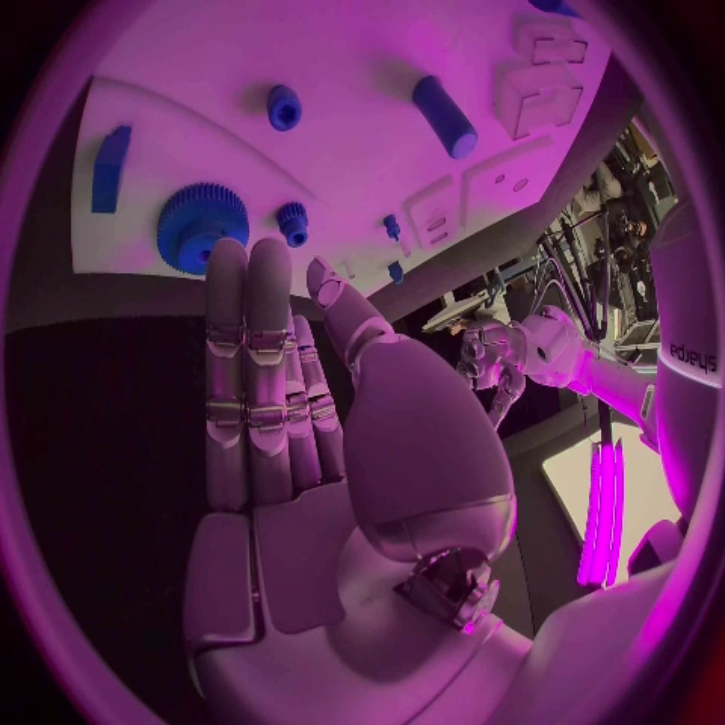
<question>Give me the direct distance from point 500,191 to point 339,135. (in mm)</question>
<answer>210 mm</answer>
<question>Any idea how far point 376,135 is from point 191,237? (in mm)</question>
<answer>116 mm</answer>
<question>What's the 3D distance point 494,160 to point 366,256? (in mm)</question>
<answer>166 mm</answer>
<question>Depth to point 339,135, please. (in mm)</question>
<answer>85 mm</answer>
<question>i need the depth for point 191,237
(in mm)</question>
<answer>81 mm</answer>
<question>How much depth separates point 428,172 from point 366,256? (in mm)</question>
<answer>96 mm</answer>
